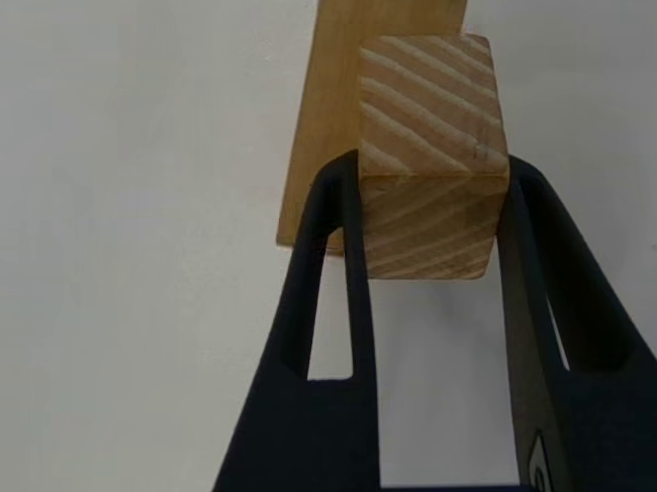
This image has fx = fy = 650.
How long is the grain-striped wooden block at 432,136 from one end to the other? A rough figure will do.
0.05m, roughly.
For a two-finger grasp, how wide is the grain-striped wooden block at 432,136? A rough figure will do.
Roughly 0.03m.
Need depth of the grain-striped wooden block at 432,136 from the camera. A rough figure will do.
I'd estimate 0.12m.
